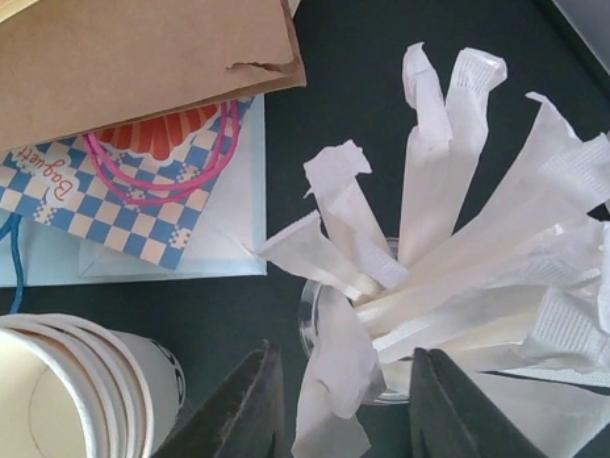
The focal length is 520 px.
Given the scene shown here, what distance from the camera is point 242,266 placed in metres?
0.310

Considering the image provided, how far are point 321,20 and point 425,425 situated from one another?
32.2 cm

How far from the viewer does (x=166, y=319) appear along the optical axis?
32.1cm

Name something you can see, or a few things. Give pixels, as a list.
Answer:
- glass (308, 328)

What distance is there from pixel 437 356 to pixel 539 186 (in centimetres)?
5.2

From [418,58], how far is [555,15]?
0.974 ft

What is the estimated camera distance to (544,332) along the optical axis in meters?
0.094

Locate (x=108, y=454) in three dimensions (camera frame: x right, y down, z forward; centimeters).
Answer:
(-6.2, 7.1, 17.0)

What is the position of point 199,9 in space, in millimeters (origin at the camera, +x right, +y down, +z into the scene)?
(-61, -127, 295)

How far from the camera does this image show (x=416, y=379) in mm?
92

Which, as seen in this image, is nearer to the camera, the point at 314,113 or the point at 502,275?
the point at 502,275

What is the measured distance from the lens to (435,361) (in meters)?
0.084

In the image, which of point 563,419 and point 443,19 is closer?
point 563,419

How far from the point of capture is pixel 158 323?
32.1cm

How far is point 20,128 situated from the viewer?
0.294 m

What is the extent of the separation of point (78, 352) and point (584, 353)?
154 millimetres

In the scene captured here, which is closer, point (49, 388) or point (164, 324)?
point (49, 388)

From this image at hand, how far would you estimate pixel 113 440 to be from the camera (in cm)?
17.5
